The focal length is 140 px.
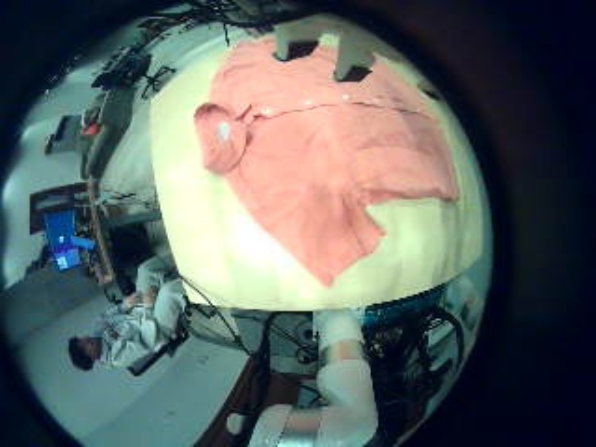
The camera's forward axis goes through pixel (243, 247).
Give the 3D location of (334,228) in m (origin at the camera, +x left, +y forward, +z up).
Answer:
(-0.157, 0.214, 0.034)

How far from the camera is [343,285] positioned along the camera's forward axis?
234 millimetres

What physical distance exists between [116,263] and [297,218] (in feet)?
6.059

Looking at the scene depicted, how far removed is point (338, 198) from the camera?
0.197 meters

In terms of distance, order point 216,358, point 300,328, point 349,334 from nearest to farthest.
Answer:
point 349,334
point 300,328
point 216,358

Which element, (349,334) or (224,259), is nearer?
(349,334)

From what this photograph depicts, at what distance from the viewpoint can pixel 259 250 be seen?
0.932ft

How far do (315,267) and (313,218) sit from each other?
8.7 centimetres

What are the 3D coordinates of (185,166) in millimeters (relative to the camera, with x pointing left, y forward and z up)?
(145, 302, 203)

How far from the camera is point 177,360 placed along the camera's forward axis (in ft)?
4.430

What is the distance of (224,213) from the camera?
294mm

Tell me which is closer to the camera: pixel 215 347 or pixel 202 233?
pixel 202 233

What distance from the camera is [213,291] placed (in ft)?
1.219

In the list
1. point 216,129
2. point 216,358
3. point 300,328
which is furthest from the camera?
point 216,358

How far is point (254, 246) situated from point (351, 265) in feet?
0.627

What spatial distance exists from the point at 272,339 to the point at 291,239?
0.498m

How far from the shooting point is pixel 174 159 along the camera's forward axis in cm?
31.0

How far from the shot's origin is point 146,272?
2.870ft

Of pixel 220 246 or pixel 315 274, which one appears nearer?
pixel 315 274

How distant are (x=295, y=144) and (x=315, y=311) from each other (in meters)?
0.367

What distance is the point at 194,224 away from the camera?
1.096ft

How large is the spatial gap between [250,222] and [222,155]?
14.2cm

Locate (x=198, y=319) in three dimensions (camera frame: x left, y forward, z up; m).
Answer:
(0.610, 1.703, -0.970)
